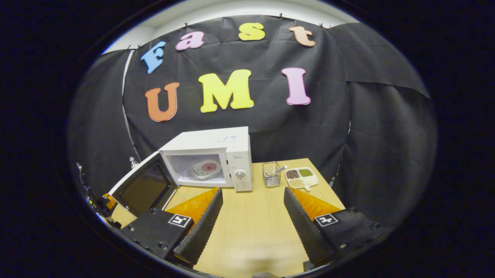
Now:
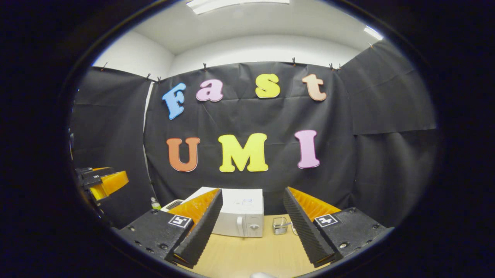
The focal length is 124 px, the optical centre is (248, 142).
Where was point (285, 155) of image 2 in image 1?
[272, 90]
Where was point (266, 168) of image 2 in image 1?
[251, 104]
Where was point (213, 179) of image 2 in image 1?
[194, 123]
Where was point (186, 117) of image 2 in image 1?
[165, 67]
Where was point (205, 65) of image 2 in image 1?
[186, 24]
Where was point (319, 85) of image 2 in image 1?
[308, 34]
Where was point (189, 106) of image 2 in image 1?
[168, 57]
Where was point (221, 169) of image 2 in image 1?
[202, 109]
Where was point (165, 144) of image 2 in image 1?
[144, 98]
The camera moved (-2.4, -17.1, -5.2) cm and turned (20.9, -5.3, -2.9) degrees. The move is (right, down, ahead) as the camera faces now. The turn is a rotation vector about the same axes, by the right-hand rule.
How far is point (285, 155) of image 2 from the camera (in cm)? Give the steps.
Same point in image 1: (272, 90)
Lens distortion: too large to triangulate
Estimated depth: about 81.5 cm
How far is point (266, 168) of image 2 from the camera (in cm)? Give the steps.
Same point in image 1: (251, 104)
Lens distortion: too large to triangulate
Estimated depth: about 83.4 cm
